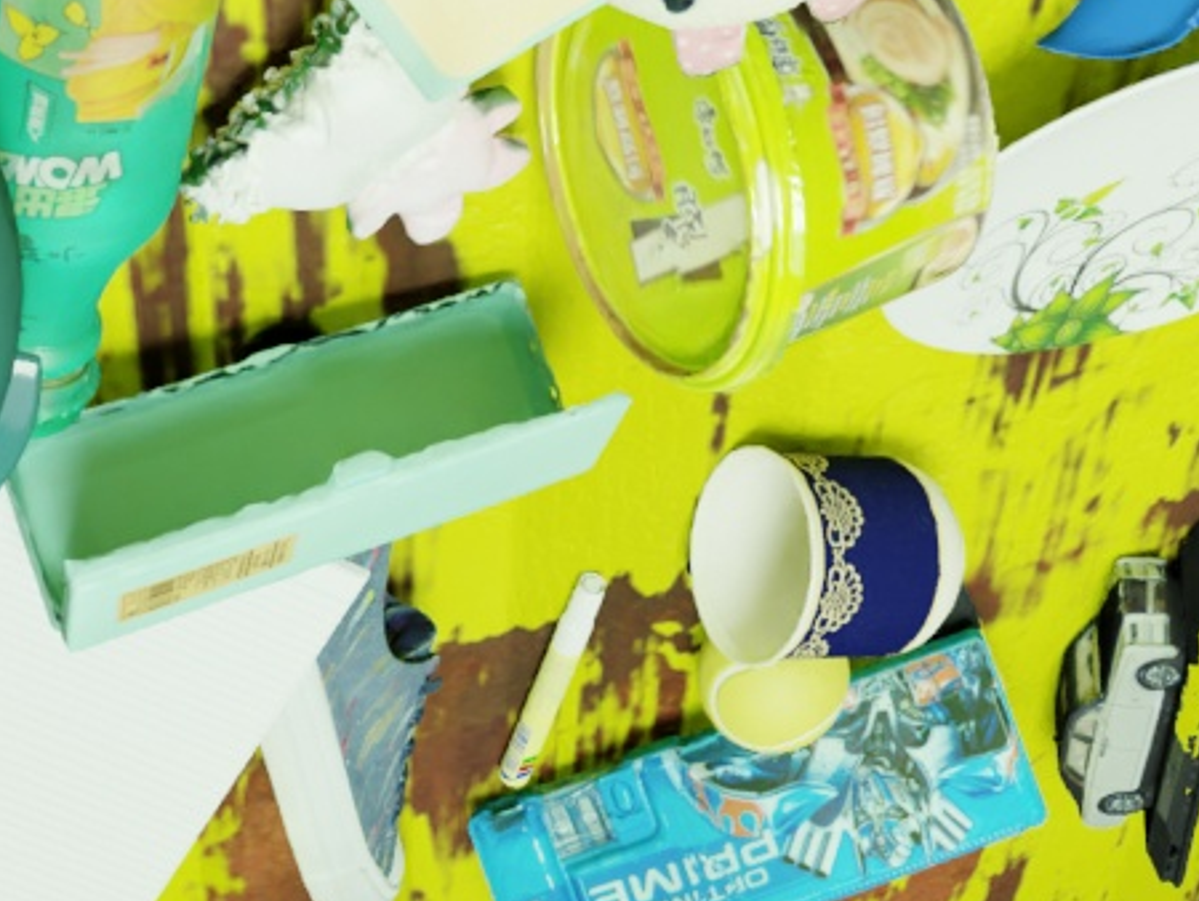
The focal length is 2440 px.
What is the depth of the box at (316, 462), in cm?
78.7
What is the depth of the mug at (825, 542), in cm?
99.7
